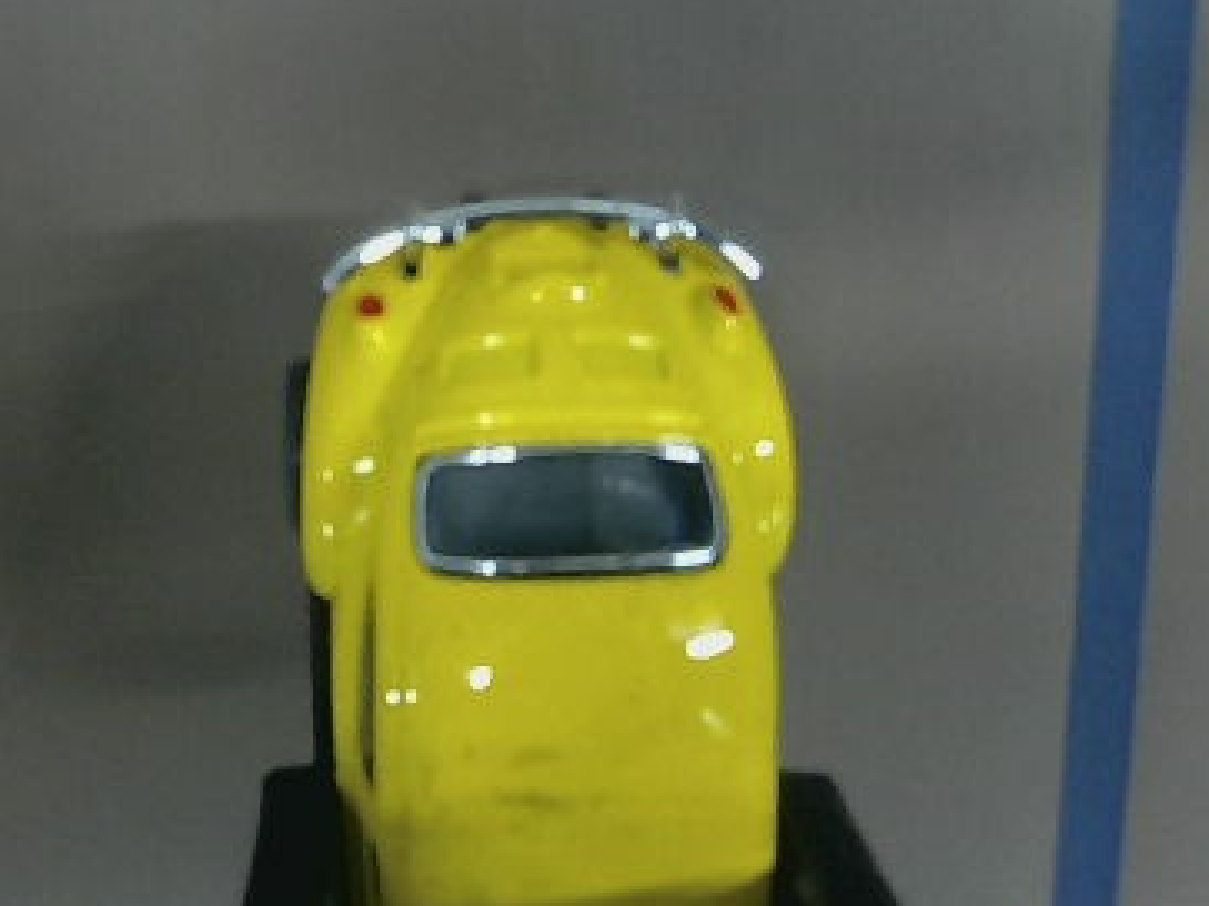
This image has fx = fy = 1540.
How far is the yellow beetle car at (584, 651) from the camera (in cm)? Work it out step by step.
Actual span: about 3.8 cm
Edge pixels: (328, 651), (774, 651)
Apparent span = 774 - 328 = 446 px
Depth = focal length * actual span / apparent span = 1540 * 3.8 / 446 = 13.1 cm
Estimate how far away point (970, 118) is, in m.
0.185
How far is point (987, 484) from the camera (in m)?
0.201
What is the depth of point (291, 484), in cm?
16.8
